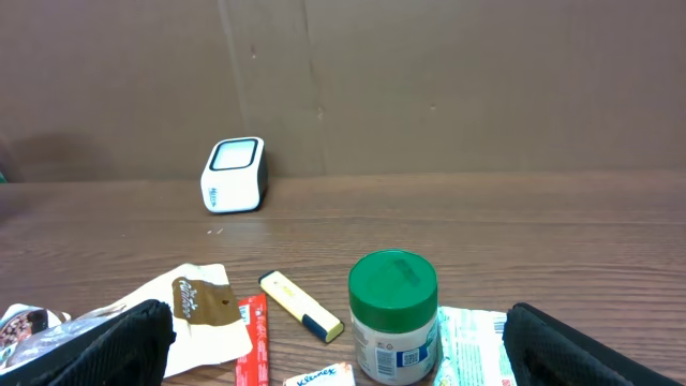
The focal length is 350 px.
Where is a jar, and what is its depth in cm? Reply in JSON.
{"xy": [393, 316], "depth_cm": 22.7}
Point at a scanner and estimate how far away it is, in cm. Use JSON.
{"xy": [234, 174], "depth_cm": 53.2}
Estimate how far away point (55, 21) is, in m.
0.636
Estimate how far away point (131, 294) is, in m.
0.374
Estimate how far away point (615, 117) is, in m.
0.521
